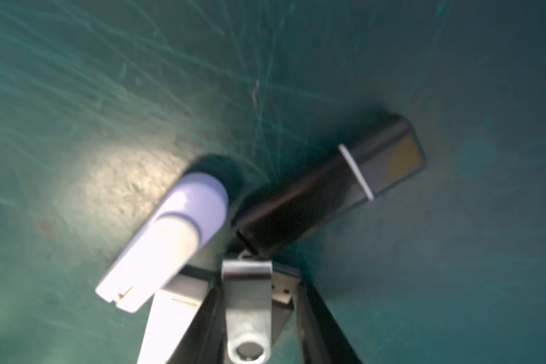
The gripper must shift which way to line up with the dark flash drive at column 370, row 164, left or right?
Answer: Right.
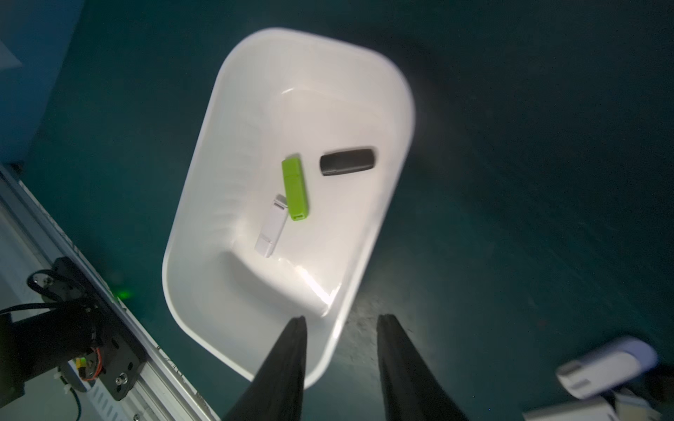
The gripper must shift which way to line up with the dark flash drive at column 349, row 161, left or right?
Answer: Right.
